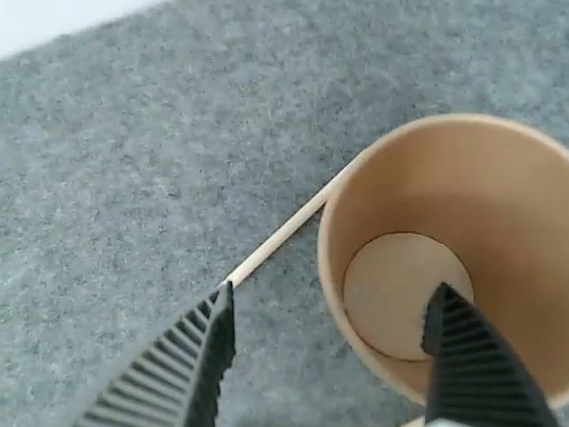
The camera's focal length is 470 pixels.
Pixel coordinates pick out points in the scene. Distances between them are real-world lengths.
the spot at pixel column 229, row 77 → the spot at pixel column 177, row 105 length ... 3.0 centimetres
camera-to-spot at pixel column 170, row 401 distance ... 8.7 centimetres
the spot at pixel column 177, row 105 vs the spot at pixel column 28, row 353 farther ... the spot at pixel column 177, row 105
the spot at pixel column 317, row 202 distance from lens ... 21.3 centimetres
estimated depth of the spot at pixel column 235, row 144 ... 22.7 centimetres
the spot at pixel column 22, row 38 z distance from camera ... 24.6 centimetres
the spot at pixel column 28, row 353–the spot at pixel column 22, row 38 distance ... 16.0 centimetres
depth at the spot at pixel column 229, row 77 ... 23.8 centimetres
